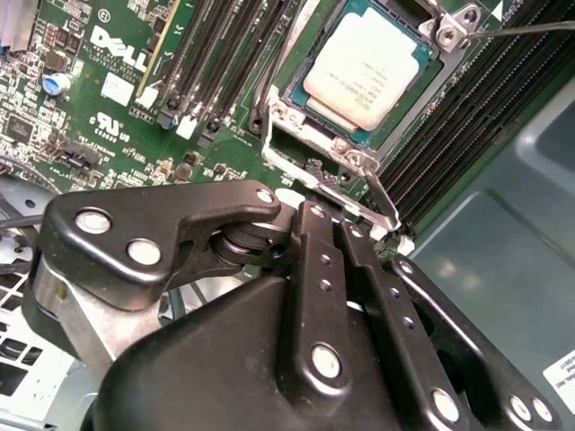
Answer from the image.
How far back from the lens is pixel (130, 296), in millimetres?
Roughly 66 millimetres.
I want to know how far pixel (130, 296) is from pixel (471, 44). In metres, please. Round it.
The distance is about 0.18 metres.
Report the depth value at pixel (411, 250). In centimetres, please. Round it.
Roughly 22 centimetres.
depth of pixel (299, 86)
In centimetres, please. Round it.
Its depth is about 17 centimetres.
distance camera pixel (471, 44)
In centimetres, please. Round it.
Around 16 centimetres.
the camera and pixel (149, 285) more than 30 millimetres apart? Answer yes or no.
yes
